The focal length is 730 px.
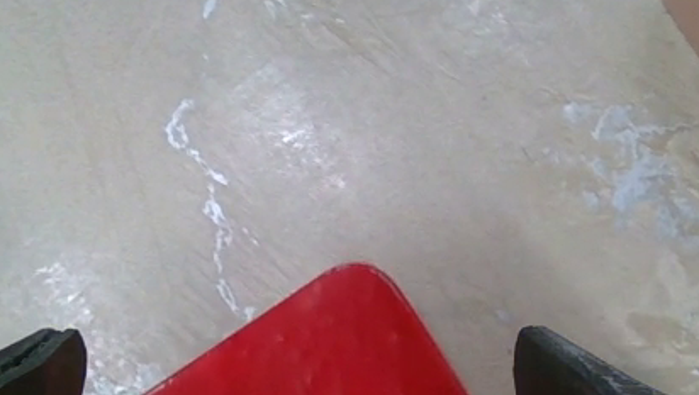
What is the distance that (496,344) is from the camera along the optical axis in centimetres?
26.5

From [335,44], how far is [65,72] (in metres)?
0.102

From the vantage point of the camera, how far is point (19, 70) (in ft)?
0.900

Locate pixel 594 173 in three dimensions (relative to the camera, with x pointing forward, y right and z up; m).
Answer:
(0.267, 0.089, 0.008)

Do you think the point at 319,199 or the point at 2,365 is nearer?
the point at 2,365

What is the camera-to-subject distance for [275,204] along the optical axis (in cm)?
26.9

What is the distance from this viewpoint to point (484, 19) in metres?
0.271

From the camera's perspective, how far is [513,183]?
0.267 meters

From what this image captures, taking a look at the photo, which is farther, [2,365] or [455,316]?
[455,316]

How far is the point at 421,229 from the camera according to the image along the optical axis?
0.878 feet

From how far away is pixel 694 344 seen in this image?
0.263 metres

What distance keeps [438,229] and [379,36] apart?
74 mm

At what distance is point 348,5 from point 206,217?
0.094m

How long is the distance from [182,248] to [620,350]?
0.164 metres

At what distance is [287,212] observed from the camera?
269 mm

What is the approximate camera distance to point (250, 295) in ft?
0.879

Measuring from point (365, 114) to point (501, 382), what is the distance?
11.0cm

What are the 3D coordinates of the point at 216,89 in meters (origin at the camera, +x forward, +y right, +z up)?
(0.272, -0.050, 0.040)

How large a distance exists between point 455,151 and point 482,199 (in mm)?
20

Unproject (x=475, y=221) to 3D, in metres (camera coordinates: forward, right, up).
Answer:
(0.267, 0.046, -0.009)

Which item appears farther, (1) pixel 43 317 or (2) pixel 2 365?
(1) pixel 43 317
